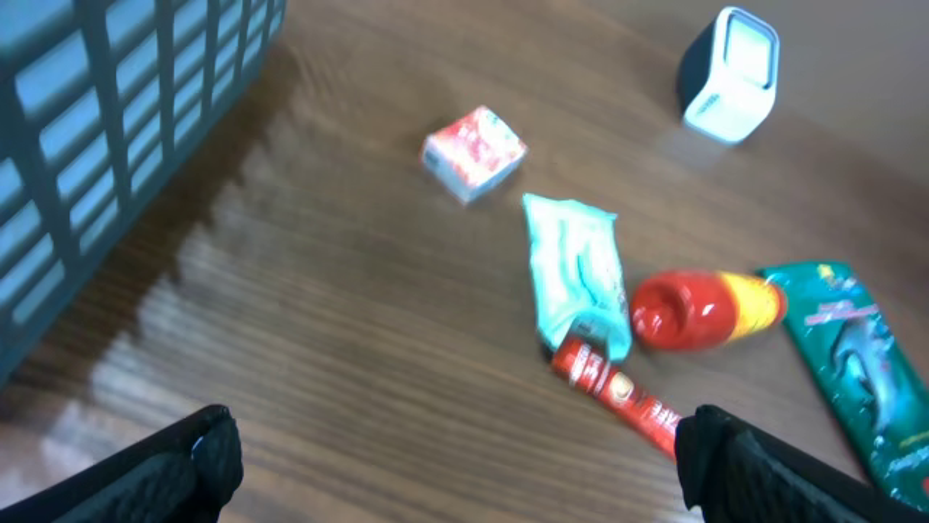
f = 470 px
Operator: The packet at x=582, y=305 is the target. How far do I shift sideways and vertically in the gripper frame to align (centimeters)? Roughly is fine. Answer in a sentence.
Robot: The in-plane displacement from the gripper axis to the packet at x=582, y=305 amounts to 8 centimeters to the right and 9 centimeters down.
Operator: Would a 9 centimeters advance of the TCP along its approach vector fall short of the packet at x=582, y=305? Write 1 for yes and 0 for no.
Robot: 1
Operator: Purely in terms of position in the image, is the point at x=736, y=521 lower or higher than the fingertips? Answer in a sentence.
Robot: The point at x=736, y=521 is lower in the image.
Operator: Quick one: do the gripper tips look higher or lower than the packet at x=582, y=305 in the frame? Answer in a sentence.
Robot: In the frame, the gripper tips appear lower than the packet at x=582, y=305.
